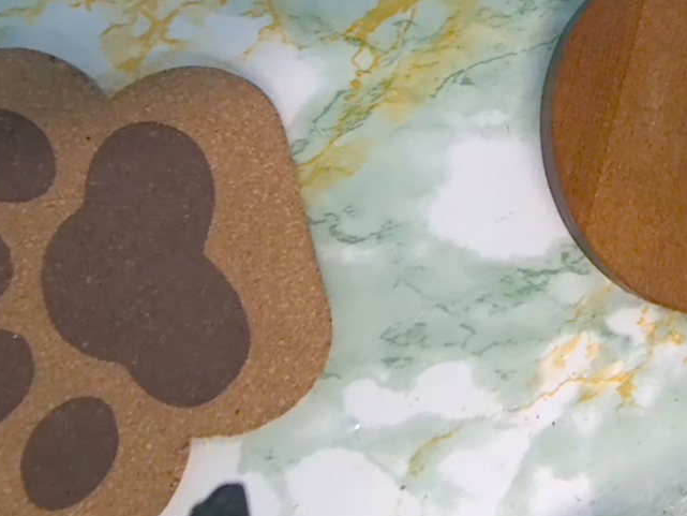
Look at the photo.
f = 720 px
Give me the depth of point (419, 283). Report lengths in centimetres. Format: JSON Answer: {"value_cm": 21.4}
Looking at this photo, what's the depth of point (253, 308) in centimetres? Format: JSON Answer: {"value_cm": 20.7}
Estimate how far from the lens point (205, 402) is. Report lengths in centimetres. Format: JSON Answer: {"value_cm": 20.9}
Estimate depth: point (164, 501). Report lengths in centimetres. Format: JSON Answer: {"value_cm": 21.1}
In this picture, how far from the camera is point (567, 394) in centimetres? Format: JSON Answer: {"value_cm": 22.1}
